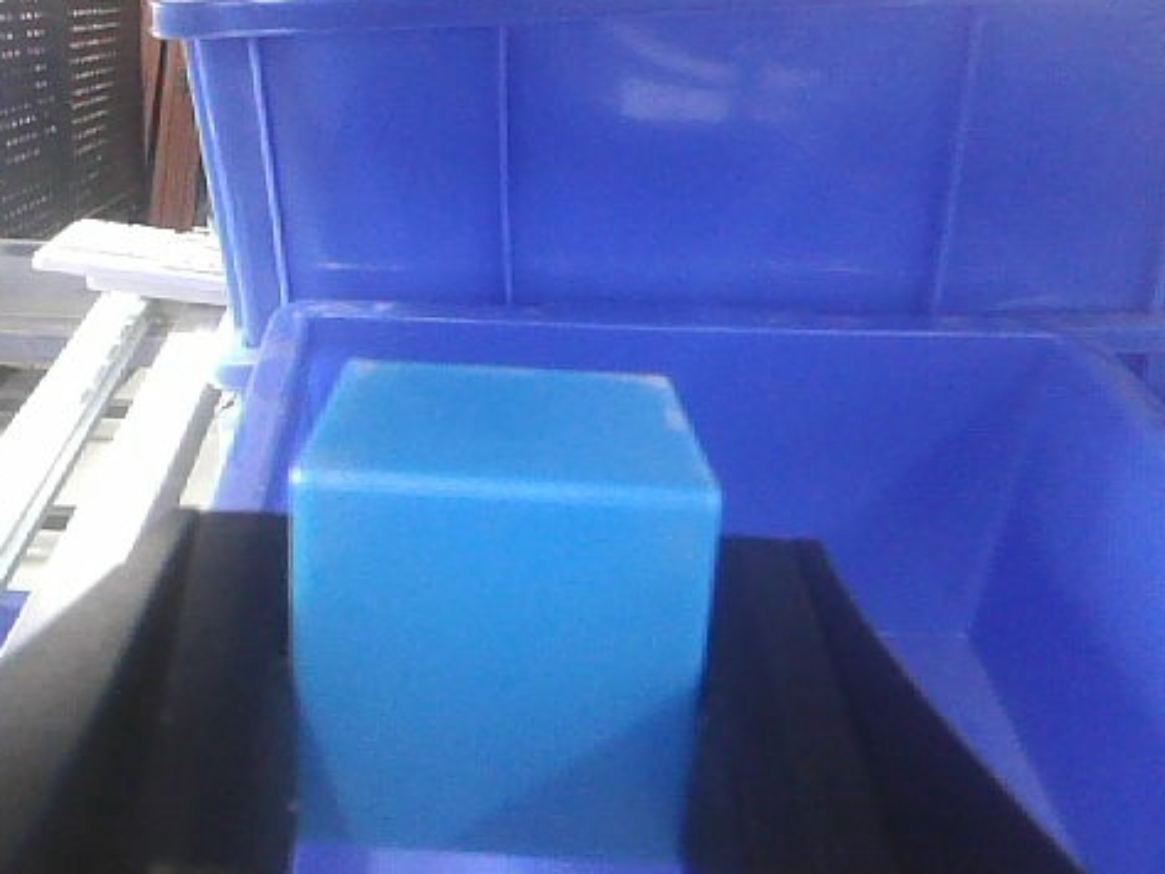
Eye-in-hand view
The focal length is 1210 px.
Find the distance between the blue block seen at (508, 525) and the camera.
10.3 centimetres
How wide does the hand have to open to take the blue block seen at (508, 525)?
3.6 centimetres
